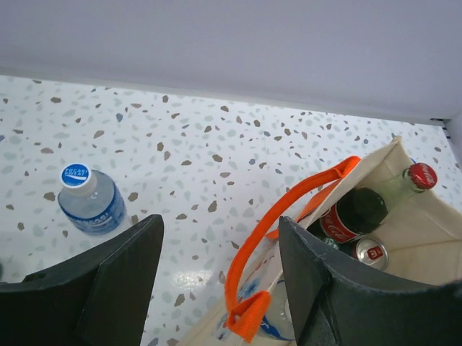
distance camera the dark can
39.0 cm
distance camera the canvas bag at column 421, row 232
33.6 cm
distance camera the blue-capped bottle at column 90, row 200
29.6 cm
Is the dark can right of the gripper or left of it?
right
How far do the fingertips need to slide left or right to match up with the blue-capped bottle at column 90, row 200?
left by 14.5 cm
